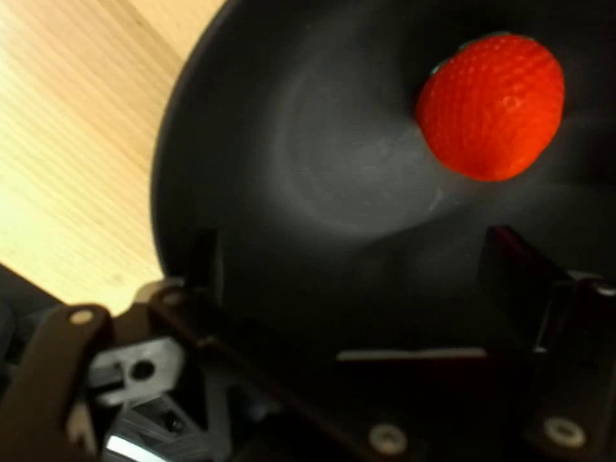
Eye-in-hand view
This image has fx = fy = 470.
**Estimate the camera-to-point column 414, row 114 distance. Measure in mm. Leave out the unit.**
179

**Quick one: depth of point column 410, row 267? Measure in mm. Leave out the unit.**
211

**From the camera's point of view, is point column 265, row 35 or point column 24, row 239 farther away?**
point column 24, row 239

